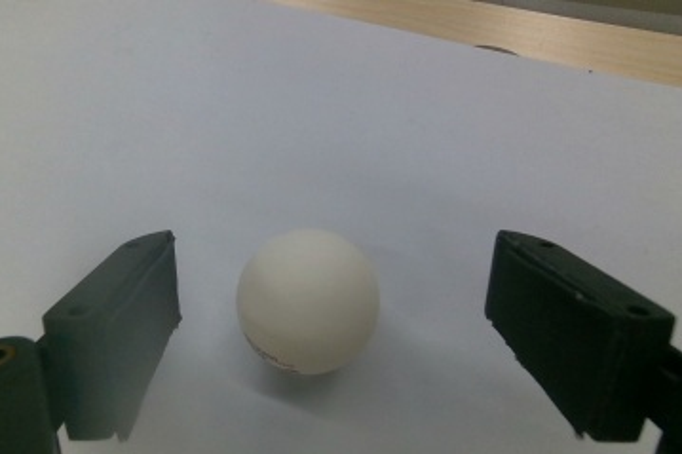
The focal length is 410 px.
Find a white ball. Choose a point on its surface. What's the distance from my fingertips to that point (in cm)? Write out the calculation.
Where the fingertips would meet: at (327, 259), depth ≈ 11.2 cm
White ball: at (308, 295), depth ≈ 10.4 cm
Forward = object depth - fingertip depth = 10.4 - 11.2 = -0.8 cm
Right of the fingertips ≈ -0.5 cm
Down from the fingertips ≈ 0.9 cm
Straight-line distance = sqrt(forward^2 + right^2 + down^2) = sqrt((-0.8)^2 + (-0.5)^2 + 0.9^2) = 1.3 cm
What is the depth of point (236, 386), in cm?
12.5
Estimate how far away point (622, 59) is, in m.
0.264
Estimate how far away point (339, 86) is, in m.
0.215
